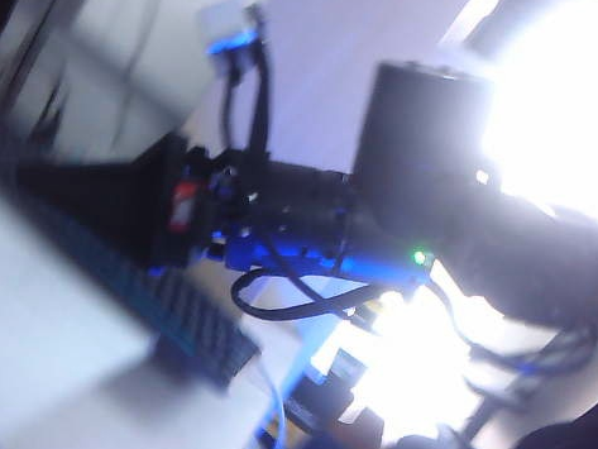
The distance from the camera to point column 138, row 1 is 26.9in.
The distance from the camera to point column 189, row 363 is 21.2in.
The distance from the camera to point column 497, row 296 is 11.4in.
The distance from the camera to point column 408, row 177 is 10.9in.
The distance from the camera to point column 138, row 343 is 20.5in.
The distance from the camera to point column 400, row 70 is 10.8in.
